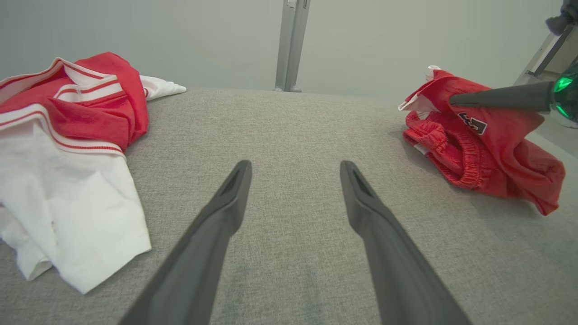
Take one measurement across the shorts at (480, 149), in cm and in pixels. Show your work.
Real span ≈ 8.7 cm
Edge pixels: (466, 189), (496, 108)
Apparent span = √((496 - 466)² + (189 - 108)²) = 86 px
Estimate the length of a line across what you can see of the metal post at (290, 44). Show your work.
Real span ≈ 7.0 cm
Edge pixels: (279, 43), (302, 46)
Apparent span = √((302 - 279)² + (46 - 43)²) = 23 px
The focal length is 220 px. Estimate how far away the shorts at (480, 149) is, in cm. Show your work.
Distance from the camera = focal length · real span / apparent span = 220 · 8.7 / 86 = 22.3 cm
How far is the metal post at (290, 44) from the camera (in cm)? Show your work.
Distance from the camera = focal length · real span / apparent span = 220 · 7.0 / 23 = 67.0 cm
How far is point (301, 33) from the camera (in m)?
0.63
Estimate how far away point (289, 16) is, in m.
0.60
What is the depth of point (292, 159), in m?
0.24
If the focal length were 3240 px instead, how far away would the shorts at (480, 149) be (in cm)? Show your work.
Distance from the camera = focal length · real span / apparent span = 3240 · 8.7 / 86 = 327.8 cm
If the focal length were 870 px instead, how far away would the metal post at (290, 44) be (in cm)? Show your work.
Distance from the camera = focal length · real span / apparent span = 870 · 7.0 / 23 = 264.8 cm
